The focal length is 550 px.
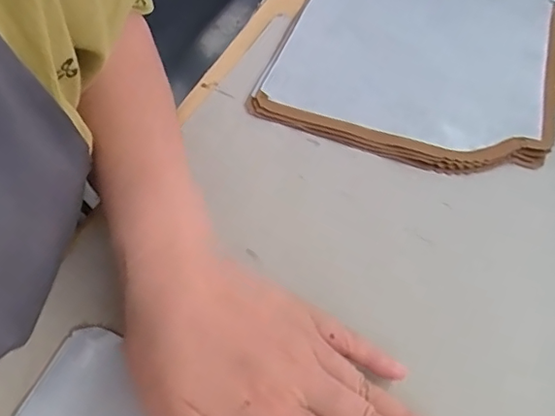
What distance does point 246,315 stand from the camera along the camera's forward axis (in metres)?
0.255

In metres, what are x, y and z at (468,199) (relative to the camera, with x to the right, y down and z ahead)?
(0.127, -0.006, 0.373)

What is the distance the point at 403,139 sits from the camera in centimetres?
39.4

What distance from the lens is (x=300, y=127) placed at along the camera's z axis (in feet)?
1.313

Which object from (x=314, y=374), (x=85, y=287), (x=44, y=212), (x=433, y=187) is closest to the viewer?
(x=44, y=212)

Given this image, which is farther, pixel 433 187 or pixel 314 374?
pixel 433 187

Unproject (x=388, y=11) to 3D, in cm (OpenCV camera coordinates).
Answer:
(10.0, -17.7, 48.3)

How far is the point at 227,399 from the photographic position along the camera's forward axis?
23.9 cm

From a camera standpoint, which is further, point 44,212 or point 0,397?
point 0,397

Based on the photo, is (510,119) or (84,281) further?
(510,119)

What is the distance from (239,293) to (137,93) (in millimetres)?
140

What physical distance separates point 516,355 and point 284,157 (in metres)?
0.187

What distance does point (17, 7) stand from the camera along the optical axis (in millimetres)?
202

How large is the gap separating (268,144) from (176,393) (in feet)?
0.667

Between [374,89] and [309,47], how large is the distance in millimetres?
77

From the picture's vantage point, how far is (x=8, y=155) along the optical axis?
8.06 inches

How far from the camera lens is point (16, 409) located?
0.266 metres

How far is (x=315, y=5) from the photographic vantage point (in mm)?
485

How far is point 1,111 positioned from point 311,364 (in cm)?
17.3

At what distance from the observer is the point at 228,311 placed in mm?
252

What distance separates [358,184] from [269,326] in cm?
15.3

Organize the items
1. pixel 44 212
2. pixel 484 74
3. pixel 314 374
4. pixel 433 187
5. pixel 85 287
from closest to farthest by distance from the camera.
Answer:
pixel 44 212, pixel 314 374, pixel 85 287, pixel 433 187, pixel 484 74

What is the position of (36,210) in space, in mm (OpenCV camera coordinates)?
(-101, 1, 224)
